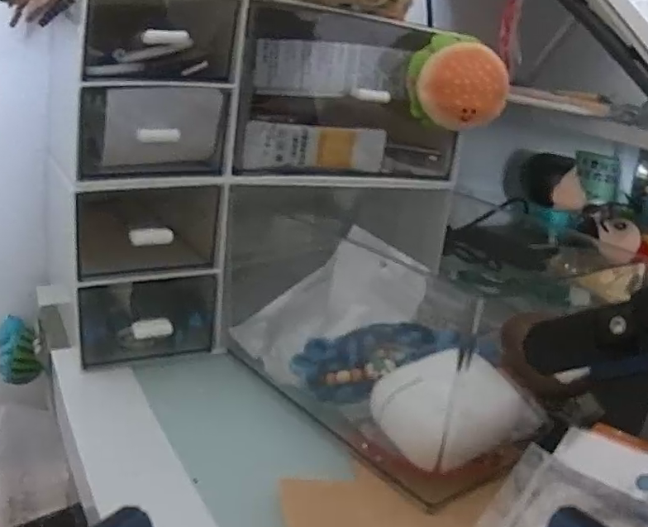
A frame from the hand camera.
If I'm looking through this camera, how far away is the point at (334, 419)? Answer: 26.3 cm
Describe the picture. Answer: A cluttered desk holds a stack of dark see-through drawers with white handles, a burger-shaped toy hanging at the upper right, and a clear box with white and blue items inside.
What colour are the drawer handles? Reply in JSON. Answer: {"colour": "white"}
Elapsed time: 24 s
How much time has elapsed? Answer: 24 seconds have elapsed.
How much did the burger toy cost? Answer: I can't tell its price from the photo.
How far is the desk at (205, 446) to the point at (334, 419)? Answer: 5.9 cm
